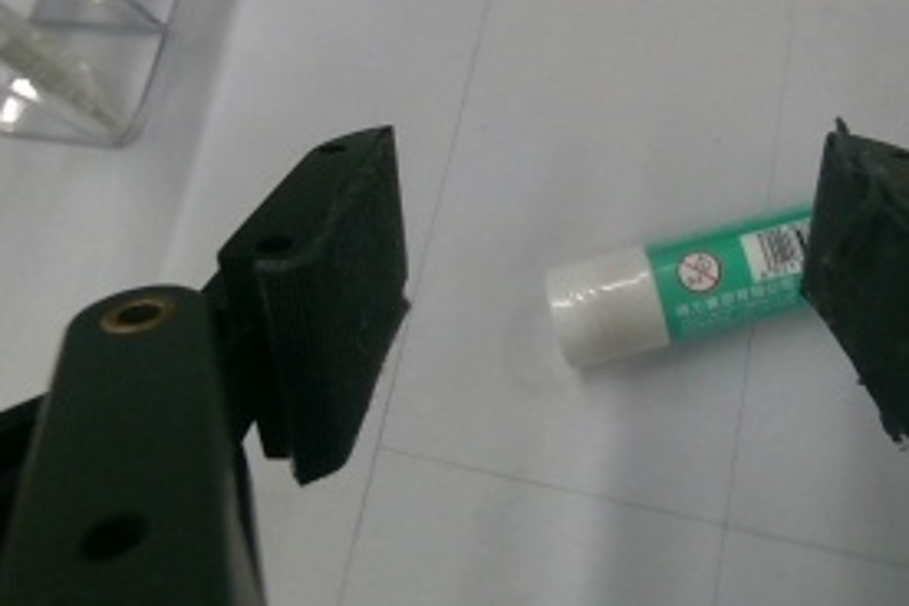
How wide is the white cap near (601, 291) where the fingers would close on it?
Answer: 25mm
